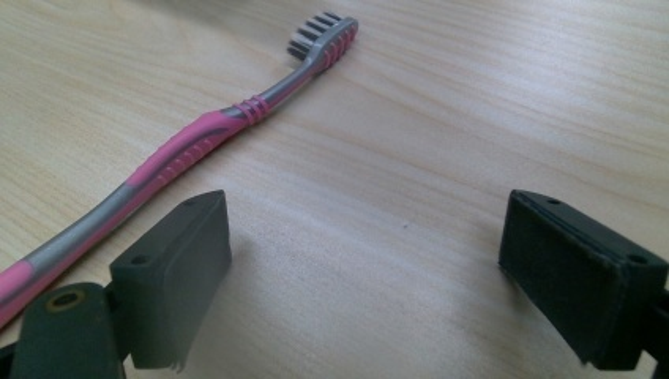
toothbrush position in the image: [188, 146]
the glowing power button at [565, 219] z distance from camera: Glowing power button not found
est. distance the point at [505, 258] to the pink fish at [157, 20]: Not visible
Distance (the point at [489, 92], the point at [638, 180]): 5.8 centimeters
